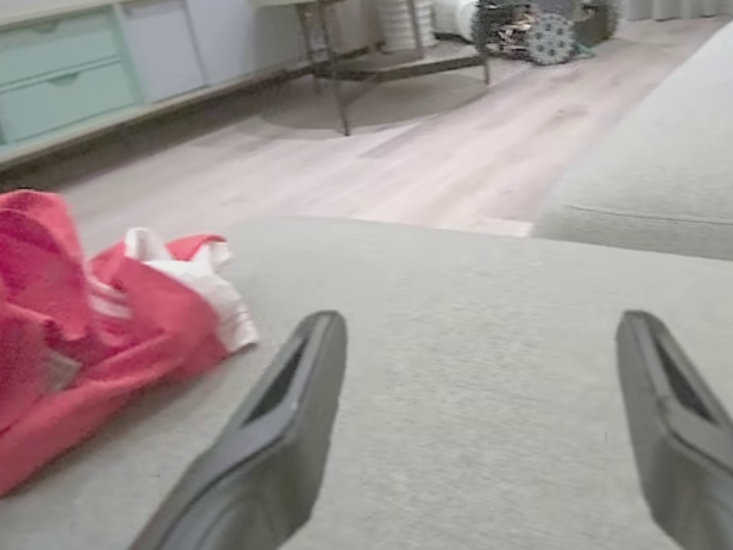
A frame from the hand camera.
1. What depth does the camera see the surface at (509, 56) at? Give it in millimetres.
3031 millimetres
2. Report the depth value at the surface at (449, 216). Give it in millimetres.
1519 millimetres
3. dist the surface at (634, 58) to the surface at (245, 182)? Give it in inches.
66.8 inches
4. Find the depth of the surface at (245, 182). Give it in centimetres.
200.2 centimetres
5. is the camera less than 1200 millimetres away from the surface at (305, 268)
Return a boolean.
true
